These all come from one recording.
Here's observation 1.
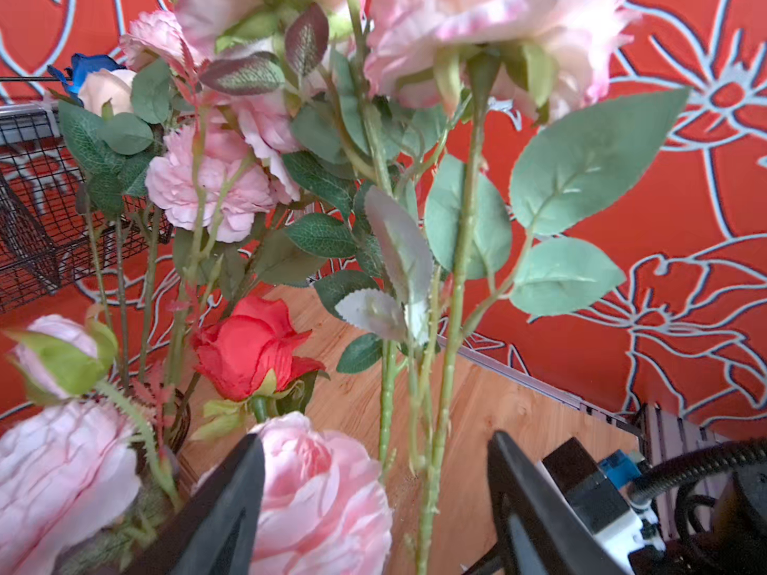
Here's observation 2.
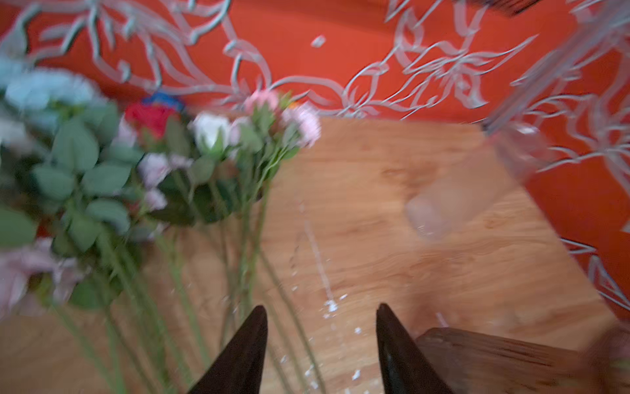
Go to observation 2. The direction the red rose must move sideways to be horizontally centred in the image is right.
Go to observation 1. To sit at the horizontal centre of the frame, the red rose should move right.
